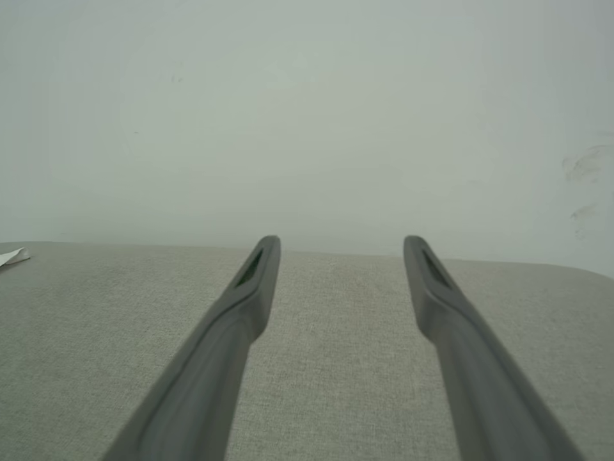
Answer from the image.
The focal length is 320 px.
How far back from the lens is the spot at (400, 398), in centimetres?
23.4 centimetres

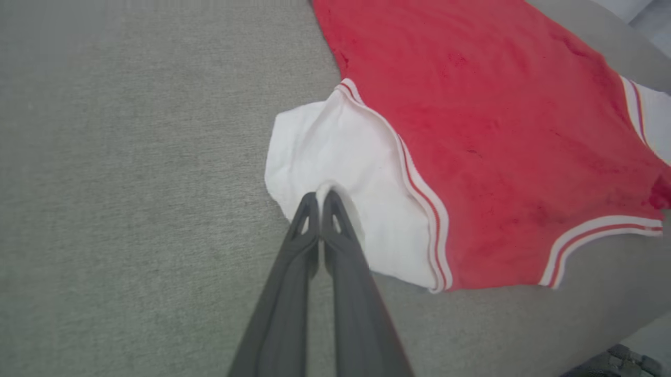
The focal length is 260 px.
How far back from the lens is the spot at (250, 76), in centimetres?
20.4 centimetres

